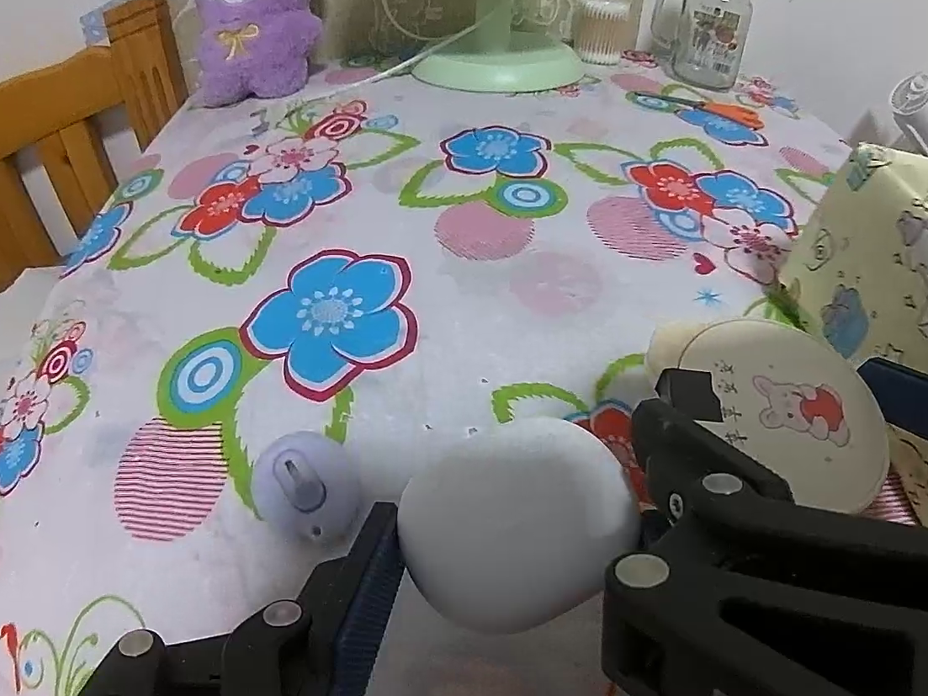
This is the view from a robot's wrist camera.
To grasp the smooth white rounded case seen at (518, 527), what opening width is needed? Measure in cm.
around 5.1 cm
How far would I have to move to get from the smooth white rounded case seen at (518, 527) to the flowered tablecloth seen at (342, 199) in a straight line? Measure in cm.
around 25.7 cm
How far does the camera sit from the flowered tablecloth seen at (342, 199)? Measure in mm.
around 290 mm
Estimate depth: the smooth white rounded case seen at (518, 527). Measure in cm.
around 10.3 cm
